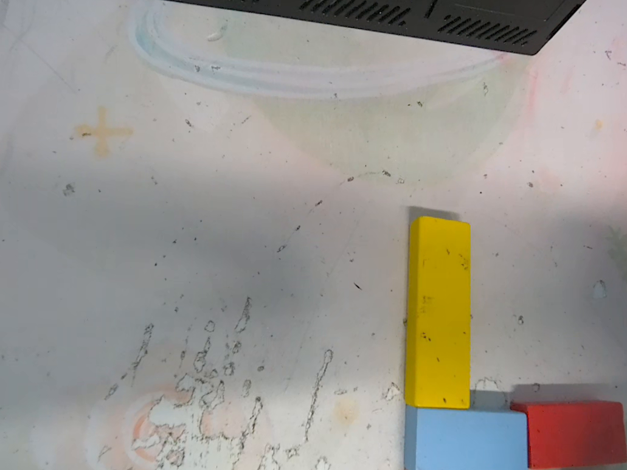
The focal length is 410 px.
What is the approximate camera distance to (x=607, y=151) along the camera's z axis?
0.252 m

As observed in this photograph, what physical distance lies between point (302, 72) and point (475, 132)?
0.349ft

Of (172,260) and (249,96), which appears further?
(249,96)

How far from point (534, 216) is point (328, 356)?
14.6 cm

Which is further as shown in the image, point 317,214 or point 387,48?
point 387,48

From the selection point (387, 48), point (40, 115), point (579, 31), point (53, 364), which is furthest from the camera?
point (579, 31)

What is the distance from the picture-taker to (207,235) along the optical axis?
0.206m

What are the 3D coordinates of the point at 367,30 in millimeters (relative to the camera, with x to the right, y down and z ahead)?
(32, -111, 243)

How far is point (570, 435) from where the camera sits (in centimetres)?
19.2

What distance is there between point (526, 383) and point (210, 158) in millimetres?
202

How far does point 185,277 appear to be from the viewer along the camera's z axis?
0.656ft

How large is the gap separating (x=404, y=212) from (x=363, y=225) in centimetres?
2.5

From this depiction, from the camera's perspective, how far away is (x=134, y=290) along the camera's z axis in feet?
0.643

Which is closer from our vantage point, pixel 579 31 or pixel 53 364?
pixel 53 364

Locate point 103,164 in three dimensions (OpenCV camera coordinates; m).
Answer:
(-0.097, -0.030, 0.207)

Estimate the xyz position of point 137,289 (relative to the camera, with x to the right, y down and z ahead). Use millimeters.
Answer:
(-79, 24, 196)

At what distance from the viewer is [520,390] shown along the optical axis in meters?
0.208

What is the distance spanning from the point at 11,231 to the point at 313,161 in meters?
0.138

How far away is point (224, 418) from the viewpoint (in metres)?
0.188

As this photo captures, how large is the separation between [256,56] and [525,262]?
0.185 meters

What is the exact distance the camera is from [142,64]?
0.722 ft

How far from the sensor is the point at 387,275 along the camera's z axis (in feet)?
0.699

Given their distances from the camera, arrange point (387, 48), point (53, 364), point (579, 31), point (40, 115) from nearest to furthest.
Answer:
point (53, 364)
point (40, 115)
point (387, 48)
point (579, 31)
